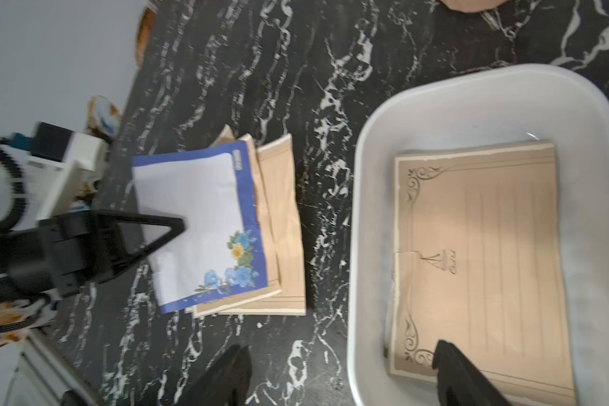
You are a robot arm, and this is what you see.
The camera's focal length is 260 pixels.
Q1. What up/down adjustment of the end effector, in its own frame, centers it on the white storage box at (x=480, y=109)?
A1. 58 millimetres up

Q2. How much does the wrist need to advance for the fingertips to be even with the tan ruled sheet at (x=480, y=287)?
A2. About 101 millimetres

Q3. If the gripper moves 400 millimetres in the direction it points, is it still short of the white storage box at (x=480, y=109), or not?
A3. No

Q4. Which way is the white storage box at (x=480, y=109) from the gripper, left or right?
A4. Right

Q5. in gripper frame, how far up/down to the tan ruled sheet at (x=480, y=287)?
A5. 61 millimetres down

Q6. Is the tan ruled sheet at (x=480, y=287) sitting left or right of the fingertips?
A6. Right

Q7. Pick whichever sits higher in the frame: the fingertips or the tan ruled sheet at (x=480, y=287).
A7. The tan ruled sheet at (x=480, y=287)

